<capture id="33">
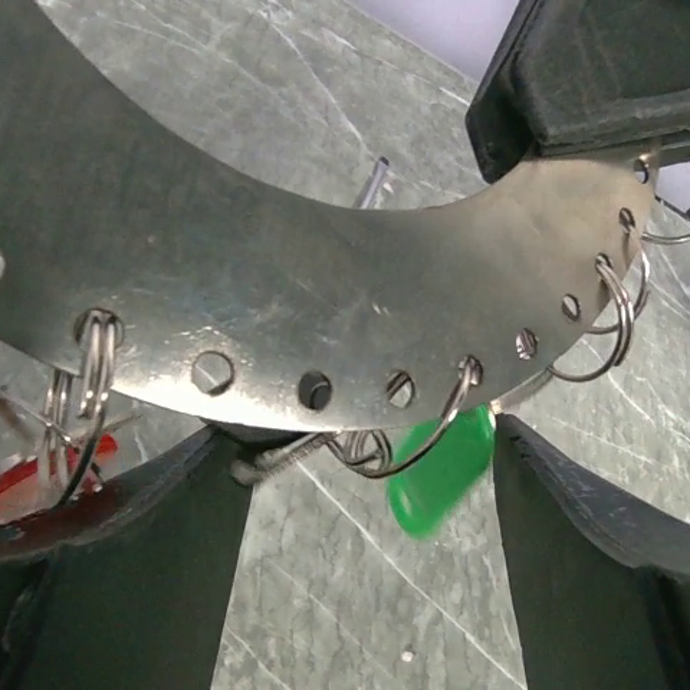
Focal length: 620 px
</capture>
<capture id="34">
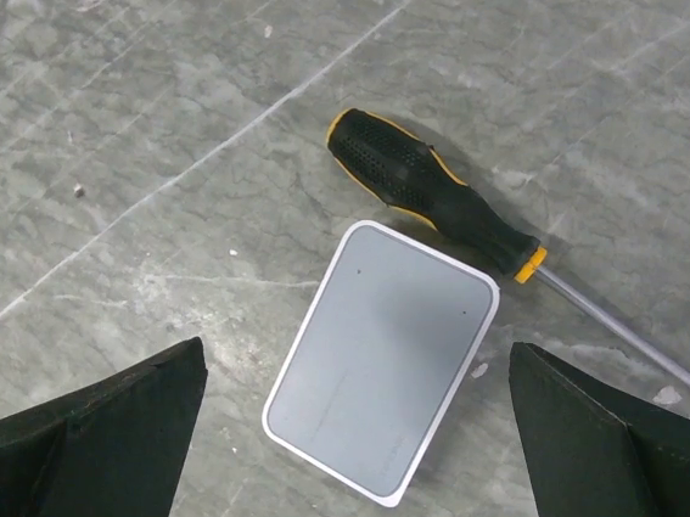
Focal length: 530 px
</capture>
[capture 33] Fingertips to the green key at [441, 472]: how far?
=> 0.9 in.
